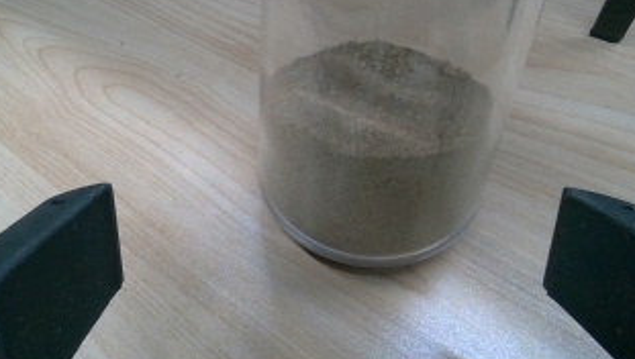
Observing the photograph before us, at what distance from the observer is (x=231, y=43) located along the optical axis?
293mm

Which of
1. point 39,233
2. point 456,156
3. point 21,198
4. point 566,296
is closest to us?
point 39,233

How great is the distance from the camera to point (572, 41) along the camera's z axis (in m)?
0.296

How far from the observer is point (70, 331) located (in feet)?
0.246

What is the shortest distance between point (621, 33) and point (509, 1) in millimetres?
229

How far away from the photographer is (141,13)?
0.318 meters

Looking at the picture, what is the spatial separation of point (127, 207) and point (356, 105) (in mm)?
129

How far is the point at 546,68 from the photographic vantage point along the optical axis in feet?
0.906

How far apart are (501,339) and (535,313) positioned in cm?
1.9

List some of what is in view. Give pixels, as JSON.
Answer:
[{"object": "glass jar", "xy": [391, 96]}]

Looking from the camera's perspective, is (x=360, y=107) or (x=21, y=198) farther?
(x=21, y=198)

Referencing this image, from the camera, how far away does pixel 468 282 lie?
18.3 centimetres

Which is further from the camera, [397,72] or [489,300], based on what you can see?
[489,300]

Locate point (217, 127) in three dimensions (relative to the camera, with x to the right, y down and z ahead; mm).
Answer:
(-55, -29, 240)

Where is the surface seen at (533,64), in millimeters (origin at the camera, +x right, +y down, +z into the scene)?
(133, -72, 279)

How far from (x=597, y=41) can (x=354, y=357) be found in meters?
0.264

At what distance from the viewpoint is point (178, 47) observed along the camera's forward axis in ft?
0.946

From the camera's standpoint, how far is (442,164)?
14.5cm
